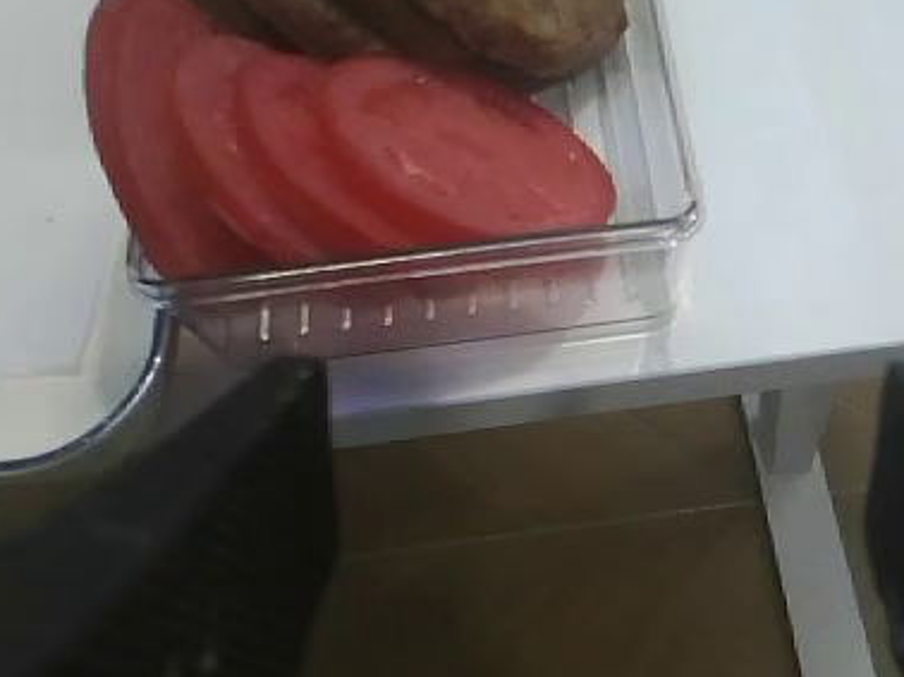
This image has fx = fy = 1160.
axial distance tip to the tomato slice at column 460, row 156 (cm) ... 18
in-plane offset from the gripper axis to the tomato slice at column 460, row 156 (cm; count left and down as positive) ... 4, 3
